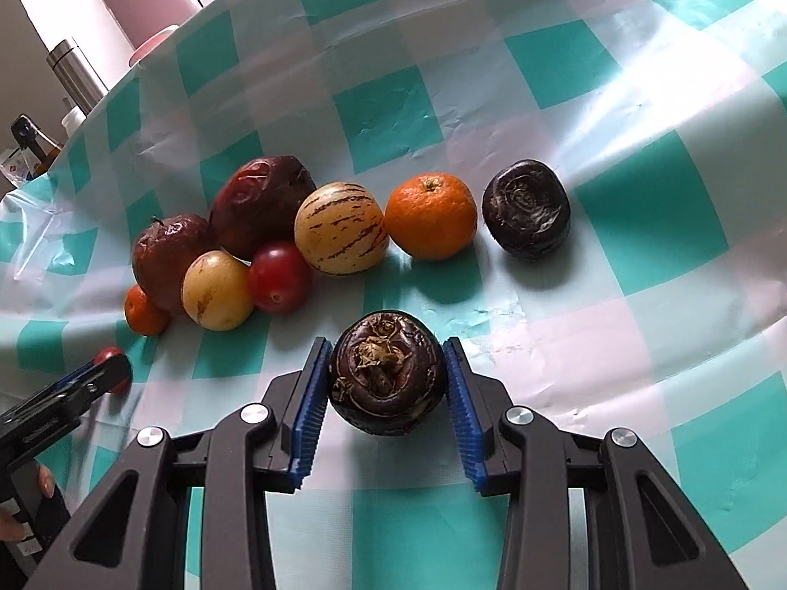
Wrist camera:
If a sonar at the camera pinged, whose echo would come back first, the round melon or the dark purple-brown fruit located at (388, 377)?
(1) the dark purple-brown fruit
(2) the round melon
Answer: 1
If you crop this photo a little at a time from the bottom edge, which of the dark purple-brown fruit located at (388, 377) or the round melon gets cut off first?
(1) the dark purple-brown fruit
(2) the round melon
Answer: 1
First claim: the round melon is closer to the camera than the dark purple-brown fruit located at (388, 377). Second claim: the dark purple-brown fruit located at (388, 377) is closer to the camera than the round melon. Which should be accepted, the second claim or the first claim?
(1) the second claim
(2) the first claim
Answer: 1
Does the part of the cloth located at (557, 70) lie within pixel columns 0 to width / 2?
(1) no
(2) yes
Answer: 1
